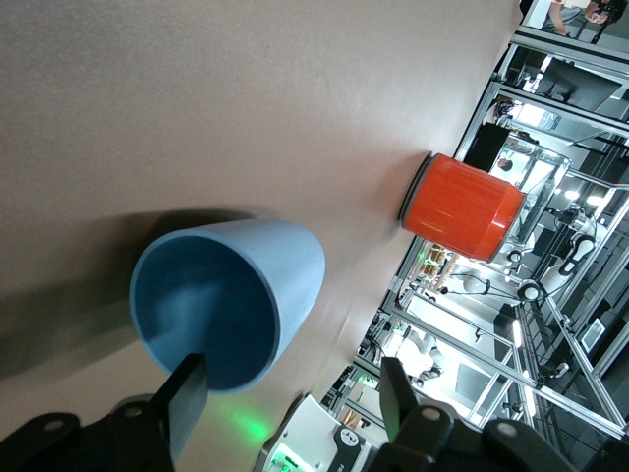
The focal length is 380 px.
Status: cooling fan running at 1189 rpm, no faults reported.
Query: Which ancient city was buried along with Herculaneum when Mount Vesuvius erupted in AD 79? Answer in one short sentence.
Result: The city of Pompeii was buried in that eruption.
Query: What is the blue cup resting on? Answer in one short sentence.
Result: The blue cup is resting on a plain beige surface.
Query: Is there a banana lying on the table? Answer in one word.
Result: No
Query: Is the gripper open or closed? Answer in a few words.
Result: The gripper is open.
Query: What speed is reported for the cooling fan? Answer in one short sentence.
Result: The cooling fan is running at 1189 rpm.
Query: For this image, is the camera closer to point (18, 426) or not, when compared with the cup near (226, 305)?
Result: yes
